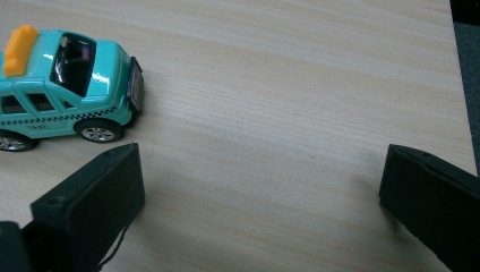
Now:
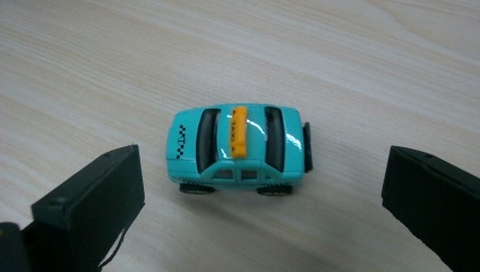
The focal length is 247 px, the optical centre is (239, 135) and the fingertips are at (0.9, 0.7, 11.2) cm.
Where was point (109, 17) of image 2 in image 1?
out of view
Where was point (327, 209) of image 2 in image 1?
[166, 149]
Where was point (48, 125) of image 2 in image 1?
out of view
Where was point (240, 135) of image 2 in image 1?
[10, 47]
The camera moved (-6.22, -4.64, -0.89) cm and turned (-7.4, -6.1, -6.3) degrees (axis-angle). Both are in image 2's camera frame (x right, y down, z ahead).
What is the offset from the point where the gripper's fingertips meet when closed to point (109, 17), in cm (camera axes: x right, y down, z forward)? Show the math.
In image 1: out of view, so can't triangulate
Estimated depth ≈ 16.8 cm
Right of the camera ≈ -9.0 cm
Down from the camera ≈ -8.1 cm
Offset = (right, down, depth) − fingertips = (-9.0, -8.1, 16.8) − (0.9, 0.7, 11.2) = (-9.9, -8.8, 5.6) cm
Between the fingers? no
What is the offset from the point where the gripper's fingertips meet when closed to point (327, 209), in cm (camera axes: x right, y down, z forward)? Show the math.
In image 1: (166, 149)
Lens distortion: small
Without the rotation = (166, 149) rotated by (7.4, 6.1, 6.3) degrees = (194, 111)
Disparity in x = 194 − 327 = -133 px
Pixels from centre = 194 − 239 = -45 px
Depth = (focal length × move right − pixels from centre × move ahead) ÷ disparity = (247 × (-6.22) − (-45) × (-0.89)) ÷ (-133) = (-1536.34 − 40.05) ÷ (-133) = -1576.39 ÷ (-133) = 11.9 cm
Right of the camera = (x − centre x) × depth ÷ focal length = (327 − 239) × 11.9 ÷ 247 = 4.2 cm
Down from the camera = (y − centre y) × depth ÷ focal length = (209 − 135) × 11.9 ÷ 247 = 3.6 cm
Offset = (right, down, depth) − fingertips = (4.2, 3.6, 11.9) − (0.9, 0.7, 11.2) = (3.3, 2.9, 0.7) cm
Between the fingers? no
